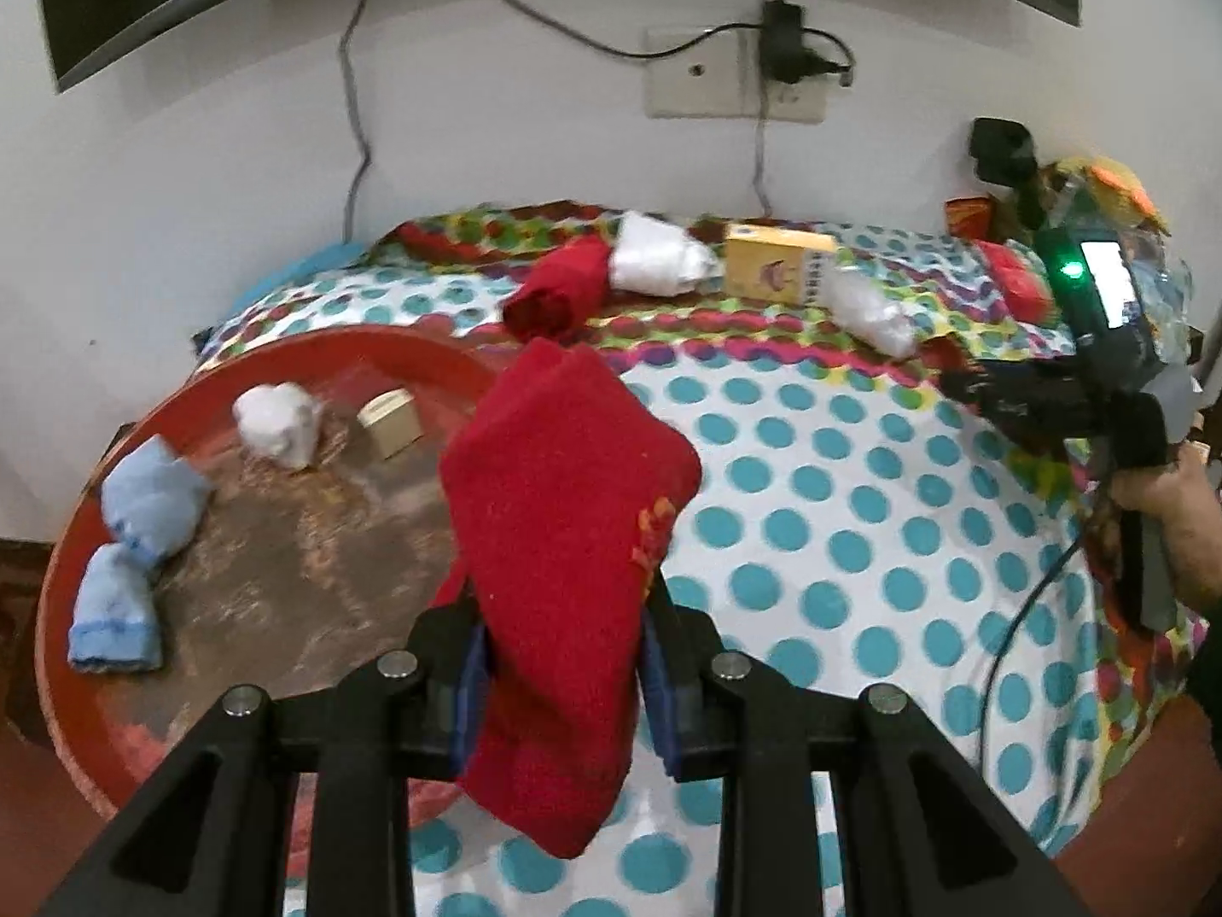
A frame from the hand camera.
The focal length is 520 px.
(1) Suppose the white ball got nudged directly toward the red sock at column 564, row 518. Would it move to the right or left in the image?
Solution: right
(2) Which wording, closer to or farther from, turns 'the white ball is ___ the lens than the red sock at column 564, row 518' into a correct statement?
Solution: farther from
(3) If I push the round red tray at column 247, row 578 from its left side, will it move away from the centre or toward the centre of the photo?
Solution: toward the centre
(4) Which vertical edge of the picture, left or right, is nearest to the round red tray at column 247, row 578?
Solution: left
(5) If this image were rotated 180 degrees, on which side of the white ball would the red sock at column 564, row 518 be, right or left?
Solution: left
